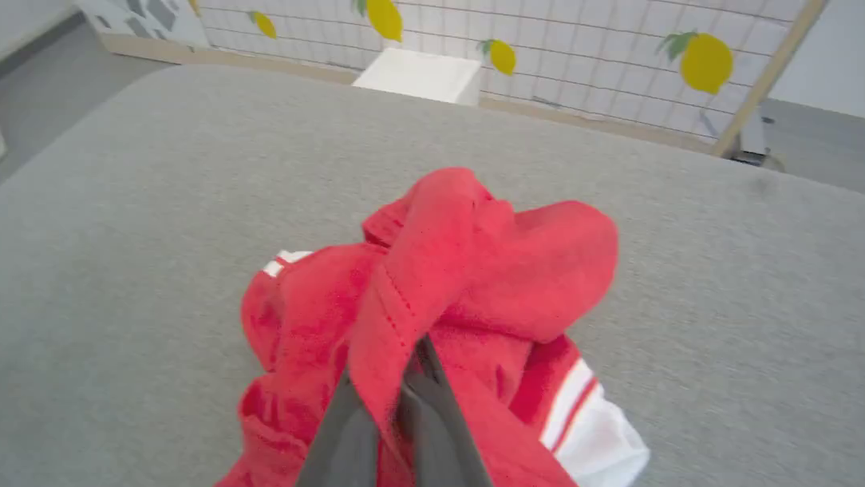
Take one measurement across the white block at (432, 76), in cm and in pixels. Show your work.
Actual span ≈ 23.7 cm
Edges: (368, 67), (479, 84)
Span in the image = sqrt((479 - 368)^2 + (84 - 67)^2) = 112 px
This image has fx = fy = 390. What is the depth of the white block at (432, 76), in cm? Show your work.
Distance = focal length * actual span / span in the image = 390 * 23.7 / 112 = 82.5 cm
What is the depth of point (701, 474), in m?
0.170
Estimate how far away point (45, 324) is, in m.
0.266
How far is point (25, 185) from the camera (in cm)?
37.4
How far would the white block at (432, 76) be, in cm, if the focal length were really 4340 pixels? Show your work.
Distance = focal length * actual span / span in the image = 4340 * 23.7 / 112 = 918.4 cm
